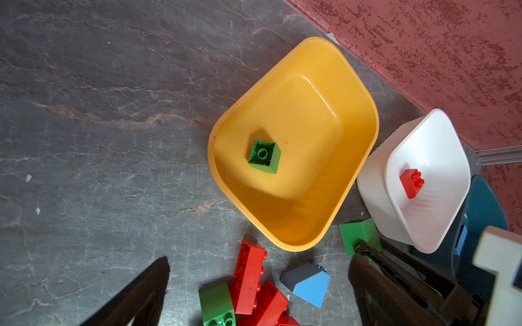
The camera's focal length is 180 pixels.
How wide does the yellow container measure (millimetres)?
164
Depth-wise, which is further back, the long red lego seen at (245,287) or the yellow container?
yellow container
